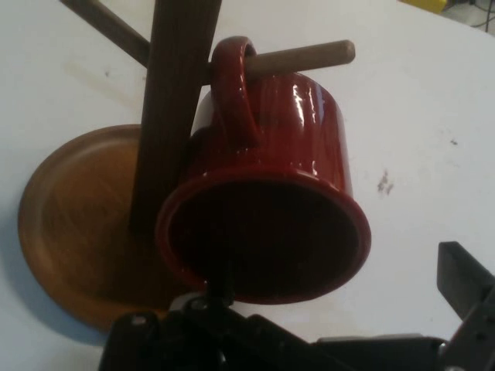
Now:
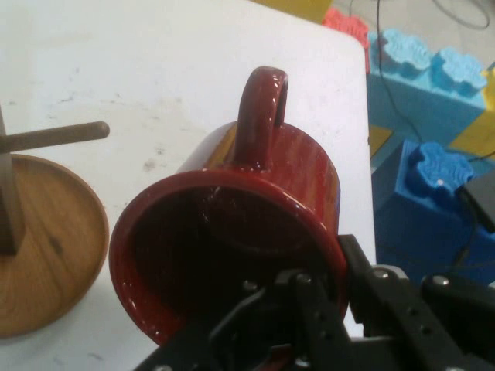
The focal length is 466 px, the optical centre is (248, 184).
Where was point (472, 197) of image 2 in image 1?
out of view
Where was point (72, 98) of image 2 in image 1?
hidden
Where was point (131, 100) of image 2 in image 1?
hidden
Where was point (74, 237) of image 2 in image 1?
hidden
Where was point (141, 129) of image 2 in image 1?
hidden
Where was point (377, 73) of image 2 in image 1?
hidden
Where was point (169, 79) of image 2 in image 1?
hidden
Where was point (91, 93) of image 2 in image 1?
hidden
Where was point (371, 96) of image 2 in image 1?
hidden
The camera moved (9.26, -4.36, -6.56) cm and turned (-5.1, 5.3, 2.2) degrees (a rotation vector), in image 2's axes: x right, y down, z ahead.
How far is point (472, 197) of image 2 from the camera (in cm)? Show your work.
In image 1: out of view, so can't triangulate
Depth: about 84.6 cm
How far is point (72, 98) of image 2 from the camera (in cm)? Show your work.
In image 1: hidden, so can't triangulate
Depth: about 46.5 cm
